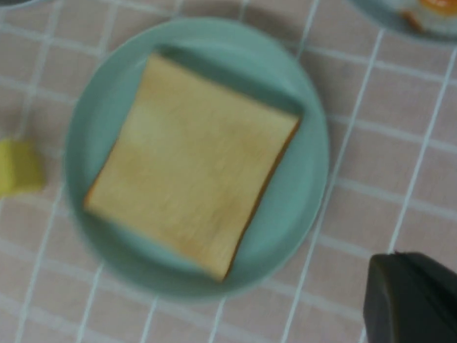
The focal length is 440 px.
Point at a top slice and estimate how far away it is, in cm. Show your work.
Pixel: (178, 188)
Edges: (152, 239), (225, 88)
Apparent size = sqrt((225 - 152)**2 + (239 - 88)**2) = 168 px
Actual size ~ 11.8 cm
Depth = focal length * actual size / apparent size = 440 * 11.8 / 168 = 30.9 cm
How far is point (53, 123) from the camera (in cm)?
35.3
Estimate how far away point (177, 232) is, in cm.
30.8
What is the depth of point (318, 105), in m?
0.293
